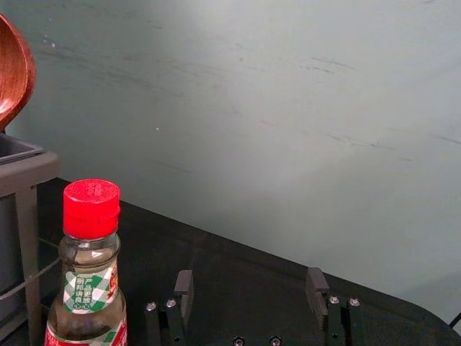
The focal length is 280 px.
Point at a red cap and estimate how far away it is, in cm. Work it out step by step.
Position in the image: (91, 200)
Edge pixels: (91, 179), (91, 238)
Apparent size = 238 − 179 = 59 px
Real size ≈ 3.4 cm
Depth = focal length × real size / apparent size = 280 × 3.4 / 59 = 16.1 cm
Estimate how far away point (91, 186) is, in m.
0.16
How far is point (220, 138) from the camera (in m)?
0.69
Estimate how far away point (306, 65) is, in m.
0.59
